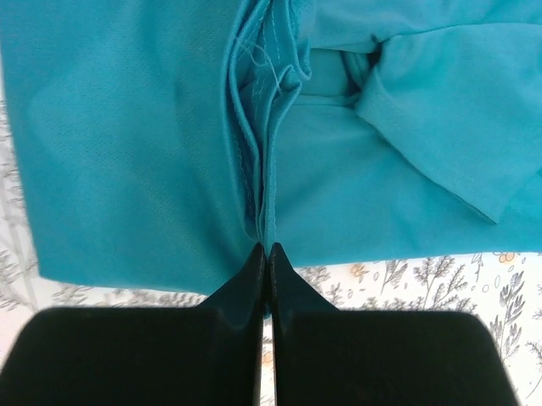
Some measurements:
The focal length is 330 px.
Check if the spot at pixel (68, 58) is closer to camera than the spot at pixel (52, 263). Yes or no? -> yes
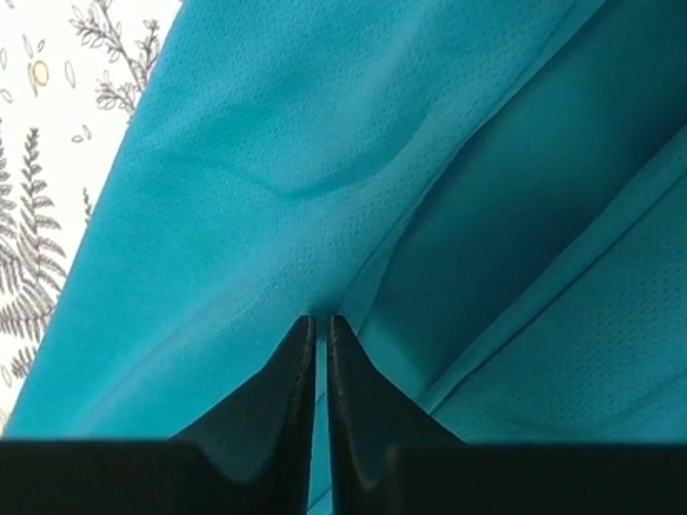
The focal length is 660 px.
Check if the spot at pixel (631, 242) is closer to camera than the spot at pixel (436, 264). Yes or no? -> yes
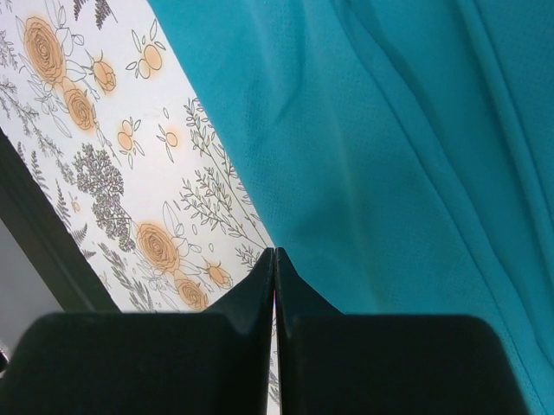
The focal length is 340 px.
Check if the spot at pixel (93, 304) is closer to camera than the spot at pixel (113, 98). Yes or no? -> no
